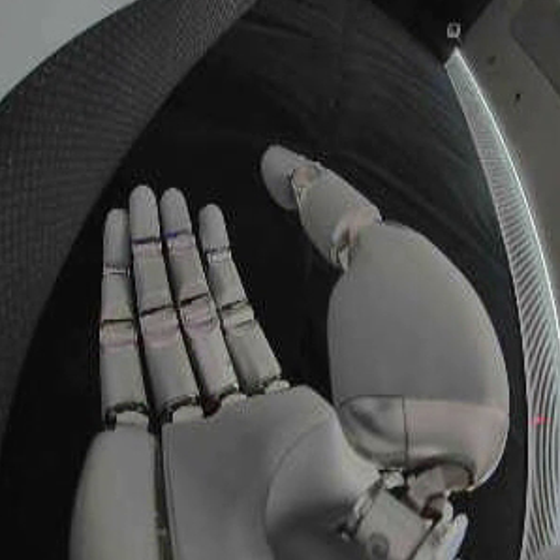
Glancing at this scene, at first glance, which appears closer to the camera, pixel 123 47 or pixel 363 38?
pixel 123 47

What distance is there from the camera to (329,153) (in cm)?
84.2

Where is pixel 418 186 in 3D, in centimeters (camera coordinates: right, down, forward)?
(61.4, -32.0, 98.5)

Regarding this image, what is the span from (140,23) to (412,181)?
43.31 inches

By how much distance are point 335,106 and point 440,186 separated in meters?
0.63

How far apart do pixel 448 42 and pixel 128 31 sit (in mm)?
3079

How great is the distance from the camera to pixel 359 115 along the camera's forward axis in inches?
39.12

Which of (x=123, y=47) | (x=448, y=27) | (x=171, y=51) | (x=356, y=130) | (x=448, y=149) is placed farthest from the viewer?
(x=448, y=27)

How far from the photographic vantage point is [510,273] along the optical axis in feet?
3.70

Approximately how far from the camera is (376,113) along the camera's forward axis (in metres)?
1.06

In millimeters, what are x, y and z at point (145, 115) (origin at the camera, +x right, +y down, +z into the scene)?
(-179, -166, 275)

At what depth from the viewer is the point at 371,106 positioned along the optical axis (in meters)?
1.06

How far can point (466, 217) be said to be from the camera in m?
1.09

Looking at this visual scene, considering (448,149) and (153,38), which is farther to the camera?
(448,149)

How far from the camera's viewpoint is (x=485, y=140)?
143.7cm

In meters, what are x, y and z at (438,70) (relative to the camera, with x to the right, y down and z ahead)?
(1.571, -1.622, 1.826)

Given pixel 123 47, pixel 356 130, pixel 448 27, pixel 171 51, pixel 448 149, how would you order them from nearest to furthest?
pixel 123 47, pixel 171 51, pixel 356 130, pixel 448 149, pixel 448 27

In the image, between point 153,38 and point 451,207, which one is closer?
point 153,38

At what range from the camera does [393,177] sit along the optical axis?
0.94 m

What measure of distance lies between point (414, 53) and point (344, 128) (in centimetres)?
163.6

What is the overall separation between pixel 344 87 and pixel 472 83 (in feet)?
5.62

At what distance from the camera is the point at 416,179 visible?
1000mm

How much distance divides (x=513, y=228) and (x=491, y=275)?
460 millimetres
